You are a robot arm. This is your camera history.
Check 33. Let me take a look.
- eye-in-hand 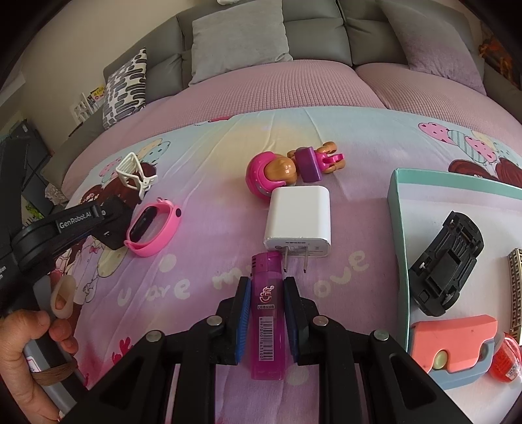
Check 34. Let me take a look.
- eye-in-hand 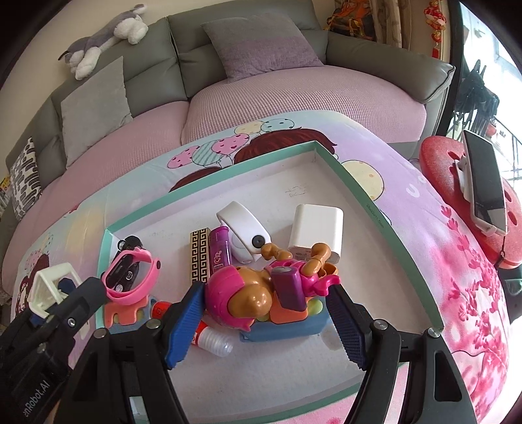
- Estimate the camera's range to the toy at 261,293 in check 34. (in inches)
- 3.8 inches
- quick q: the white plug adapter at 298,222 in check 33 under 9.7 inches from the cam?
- Yes
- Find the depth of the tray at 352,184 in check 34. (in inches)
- 7.0 inches
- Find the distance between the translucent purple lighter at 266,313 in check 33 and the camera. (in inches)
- 4.2 inches
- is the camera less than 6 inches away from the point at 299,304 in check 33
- Yes
